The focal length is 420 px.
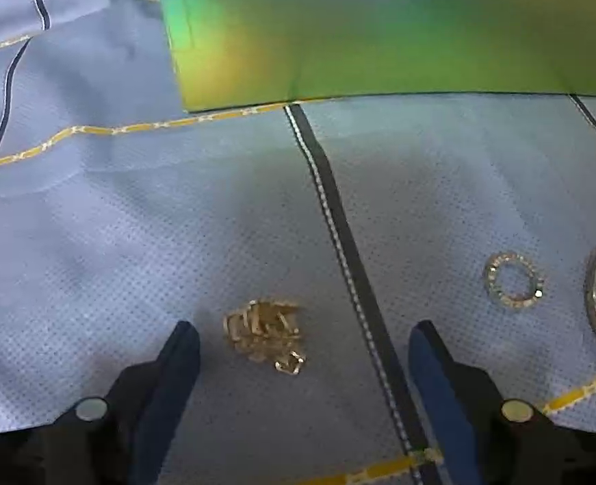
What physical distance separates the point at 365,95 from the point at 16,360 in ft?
0.61

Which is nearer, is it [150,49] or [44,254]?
[44,254]

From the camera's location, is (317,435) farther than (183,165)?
No

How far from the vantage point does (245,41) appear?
6.18 inches

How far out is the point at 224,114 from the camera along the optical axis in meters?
0.18

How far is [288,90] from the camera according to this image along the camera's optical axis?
0.18 m

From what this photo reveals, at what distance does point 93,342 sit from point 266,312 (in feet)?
0.19

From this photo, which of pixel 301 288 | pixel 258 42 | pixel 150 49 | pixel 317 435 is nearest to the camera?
pixel 317 435

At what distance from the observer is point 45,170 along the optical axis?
6.62 inches

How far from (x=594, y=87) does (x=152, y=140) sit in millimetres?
248

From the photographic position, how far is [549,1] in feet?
0.48

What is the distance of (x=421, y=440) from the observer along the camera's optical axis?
0.11 meters

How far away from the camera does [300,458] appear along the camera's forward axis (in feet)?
0.35

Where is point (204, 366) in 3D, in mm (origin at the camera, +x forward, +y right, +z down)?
(122, -28, 38)

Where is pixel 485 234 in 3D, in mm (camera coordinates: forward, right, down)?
(148, 71, -2)

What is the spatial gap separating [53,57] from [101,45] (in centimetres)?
3.5

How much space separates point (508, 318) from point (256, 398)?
0.09 m

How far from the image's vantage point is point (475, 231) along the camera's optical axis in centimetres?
14.9

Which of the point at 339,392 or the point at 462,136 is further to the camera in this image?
the point at 462,136

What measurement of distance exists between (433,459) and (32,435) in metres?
0.10

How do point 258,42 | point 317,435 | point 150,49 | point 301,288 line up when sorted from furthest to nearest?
point 150,49 → point 258,42 → point 301,288 → point 317,435

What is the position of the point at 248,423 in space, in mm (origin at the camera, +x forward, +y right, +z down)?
(113, -14, 52)

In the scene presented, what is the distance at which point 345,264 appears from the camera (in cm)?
14.2
